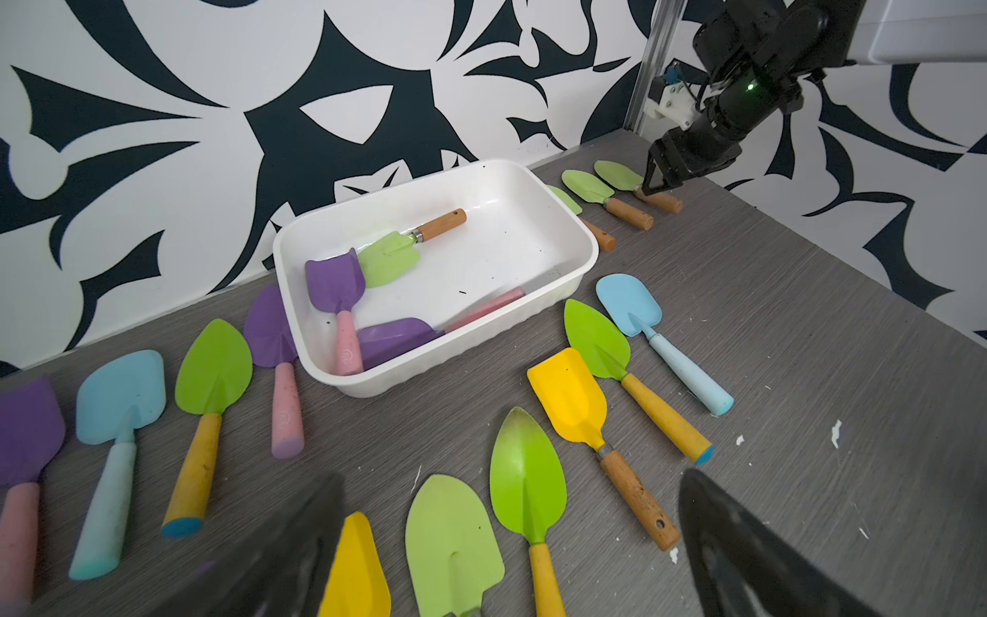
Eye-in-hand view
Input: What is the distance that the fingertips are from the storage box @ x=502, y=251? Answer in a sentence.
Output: Distance from the claw tips to the storage box @ x=502, y=251 is estimated at 16.9 inches.
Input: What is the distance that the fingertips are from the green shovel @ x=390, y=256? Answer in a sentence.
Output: Distance from the claw tips to the green shovel @ x=390, y=256 is estimated at 16.4 inches.
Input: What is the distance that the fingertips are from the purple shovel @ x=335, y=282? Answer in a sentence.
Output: Distance from the claw tips to the purple shovel @ x=335, y=282 is estimated at 15.9 inches.
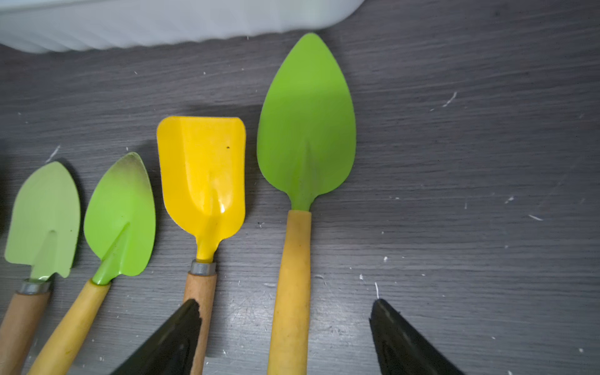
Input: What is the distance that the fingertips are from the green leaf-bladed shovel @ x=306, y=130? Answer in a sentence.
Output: Distance from the claw tips to the green leaf-bladed shovel @ x=306, y=130 is estimated at 4.1 inches.
